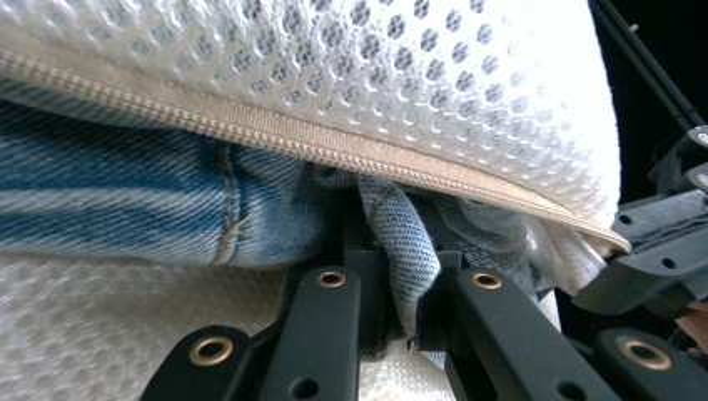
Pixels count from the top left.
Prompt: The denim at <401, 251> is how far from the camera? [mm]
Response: 82

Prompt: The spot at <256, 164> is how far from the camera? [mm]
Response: 85

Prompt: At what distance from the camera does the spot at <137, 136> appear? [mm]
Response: 75

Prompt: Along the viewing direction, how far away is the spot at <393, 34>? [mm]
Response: 61

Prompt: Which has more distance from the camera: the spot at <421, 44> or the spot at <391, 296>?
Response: spot at <391, 296>

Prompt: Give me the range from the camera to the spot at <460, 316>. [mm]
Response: 72

